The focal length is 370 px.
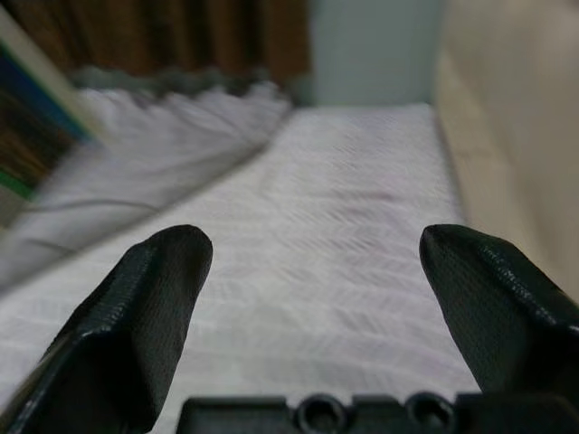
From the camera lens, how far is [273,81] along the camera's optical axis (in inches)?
37.73

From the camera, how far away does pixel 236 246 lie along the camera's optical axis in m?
0.568

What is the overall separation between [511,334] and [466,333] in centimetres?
1.6

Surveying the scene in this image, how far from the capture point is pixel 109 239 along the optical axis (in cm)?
59.7

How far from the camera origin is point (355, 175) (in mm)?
717

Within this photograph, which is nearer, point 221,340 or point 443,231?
point 443,231

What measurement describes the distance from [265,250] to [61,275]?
0.303 meters

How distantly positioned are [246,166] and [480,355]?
2.463 feet

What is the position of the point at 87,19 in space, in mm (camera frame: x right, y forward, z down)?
(-589, 1040, -562)

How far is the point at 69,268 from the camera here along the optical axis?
0.549 m

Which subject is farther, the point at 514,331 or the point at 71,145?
the point at 71,145

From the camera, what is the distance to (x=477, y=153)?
48.9 cm

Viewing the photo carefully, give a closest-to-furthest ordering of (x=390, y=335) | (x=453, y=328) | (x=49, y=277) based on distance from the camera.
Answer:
(x=453, y=328), (x=390, y=335), (x=49, y=277)

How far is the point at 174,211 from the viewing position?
672 millimetres

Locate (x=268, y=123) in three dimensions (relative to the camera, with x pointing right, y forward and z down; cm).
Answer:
(-6.0, 92.2, -23.0)

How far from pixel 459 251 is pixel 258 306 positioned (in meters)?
0.402

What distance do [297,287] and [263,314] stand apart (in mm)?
59

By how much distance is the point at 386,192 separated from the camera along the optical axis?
2.152ft

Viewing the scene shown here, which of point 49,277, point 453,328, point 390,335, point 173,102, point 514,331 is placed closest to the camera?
point 514,331

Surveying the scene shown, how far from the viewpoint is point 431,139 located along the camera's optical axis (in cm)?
81.2

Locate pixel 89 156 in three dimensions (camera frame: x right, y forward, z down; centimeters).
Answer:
(-47.9, 85.5, -13.7)

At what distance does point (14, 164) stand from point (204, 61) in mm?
538
